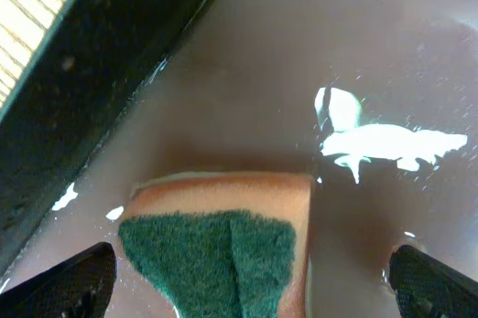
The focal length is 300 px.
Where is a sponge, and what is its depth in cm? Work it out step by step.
Pixel: (213, 226)
Endpoints: (123, 244), (306, 244)
Apparent span = 306 - 123 = 183 px
Physical span ≈ 4.8 cm
Distance from the camera = focal length * physical span / apparent span = 300 * 4.8 / 183 = 7.9 cm
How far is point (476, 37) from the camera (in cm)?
8.4
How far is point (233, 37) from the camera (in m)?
0.088
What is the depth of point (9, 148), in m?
0.064
